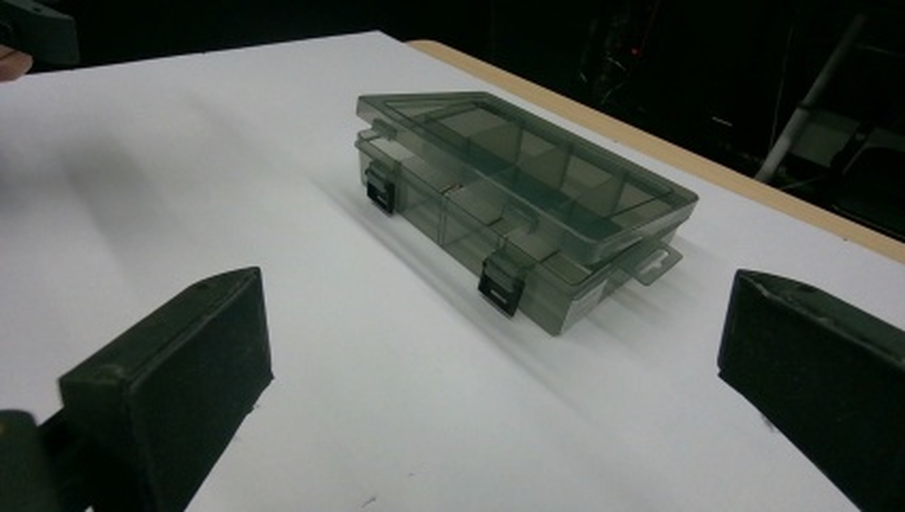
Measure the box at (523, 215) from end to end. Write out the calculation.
True size ≈ 21.5 cm
Edge pixels: (360, 136), (653, 279)
Apparent size = √((653 - 360)² + (279 - 136)²) = 326 px
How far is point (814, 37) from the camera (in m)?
1.375
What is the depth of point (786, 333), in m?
0.075
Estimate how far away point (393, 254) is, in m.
0.297
